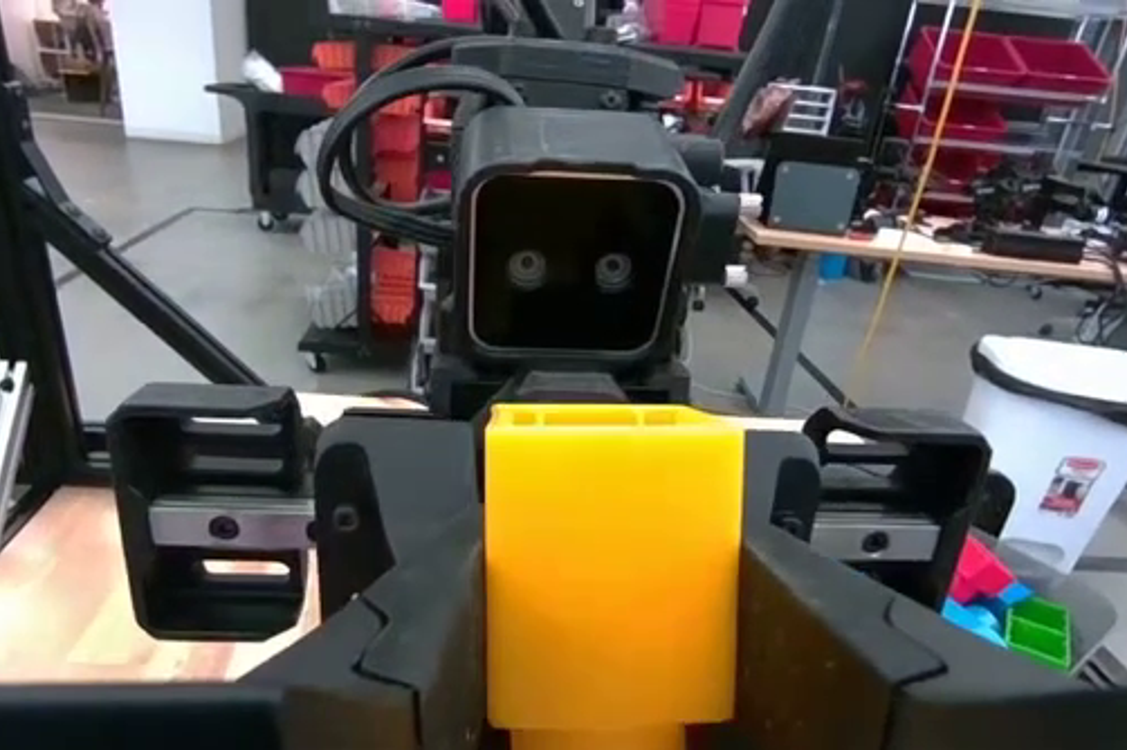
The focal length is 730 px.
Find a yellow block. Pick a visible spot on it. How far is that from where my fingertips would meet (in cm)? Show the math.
Where the fingertips would meet: pixel (596, 533), depth: about 10.9 cm
Yellow block: pixel (609, 474), depth: about 8.4 cm
Forward = object depth - fingertip depth = 8.4 - 10.9 = -2.5 cm
Right of the fingertips: about -0.1 cm
Down from the fingertips: about -1.1 cm
Straight-line distance = sqrt(forward^2 + right^2 + down^2) = sqrt((-2.5)^2 + (-0.1)^2 + (-1.1)^2) = 2.7 cm
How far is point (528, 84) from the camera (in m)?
0.20
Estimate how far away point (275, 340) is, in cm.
274.3
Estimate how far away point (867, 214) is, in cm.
232.4
